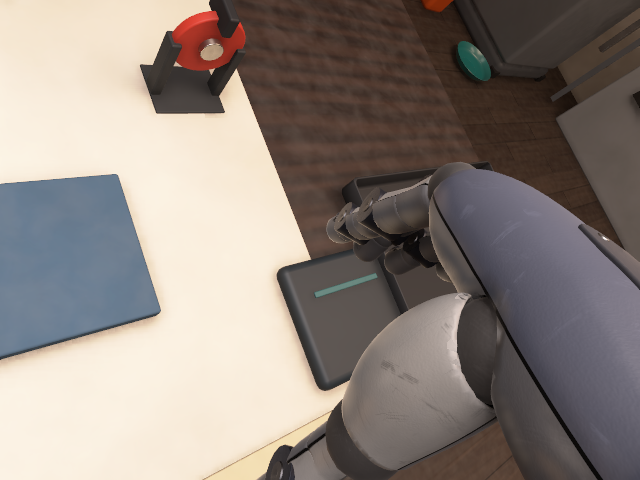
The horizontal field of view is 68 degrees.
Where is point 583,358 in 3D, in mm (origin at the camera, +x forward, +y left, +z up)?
(74, -41, -19)

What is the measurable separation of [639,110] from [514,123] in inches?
31.71

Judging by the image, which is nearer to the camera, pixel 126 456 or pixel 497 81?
pixel 126 456

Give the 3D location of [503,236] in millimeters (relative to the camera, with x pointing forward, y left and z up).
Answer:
(102, -40, 1)

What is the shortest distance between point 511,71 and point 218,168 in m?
3.05

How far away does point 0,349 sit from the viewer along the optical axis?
494 millimetres

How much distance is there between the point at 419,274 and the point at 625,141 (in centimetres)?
301.4

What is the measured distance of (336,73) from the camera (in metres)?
1.02

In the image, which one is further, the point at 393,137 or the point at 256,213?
the point at 393,137

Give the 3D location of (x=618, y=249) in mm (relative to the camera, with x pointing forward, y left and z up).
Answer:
(101, -64, -2)

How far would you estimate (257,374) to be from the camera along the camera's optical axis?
2.166 ft

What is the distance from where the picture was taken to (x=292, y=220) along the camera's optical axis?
79.7cm

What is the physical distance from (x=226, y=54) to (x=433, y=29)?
2651 millimetres

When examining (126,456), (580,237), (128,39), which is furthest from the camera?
(128,39)

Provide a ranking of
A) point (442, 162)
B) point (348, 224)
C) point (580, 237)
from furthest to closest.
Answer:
point (442, 162)
point (348, 224)
point (580, 237)

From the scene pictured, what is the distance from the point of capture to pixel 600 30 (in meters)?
3.13

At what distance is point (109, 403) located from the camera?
0.55 metres

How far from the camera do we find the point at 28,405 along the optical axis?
1.661ft

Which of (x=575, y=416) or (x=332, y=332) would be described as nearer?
(x=575, y=416)

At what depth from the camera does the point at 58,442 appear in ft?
1.67

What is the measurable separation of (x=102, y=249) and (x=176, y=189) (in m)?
0.15

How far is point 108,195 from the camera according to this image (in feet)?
2.03

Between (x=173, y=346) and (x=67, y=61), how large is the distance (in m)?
0.44
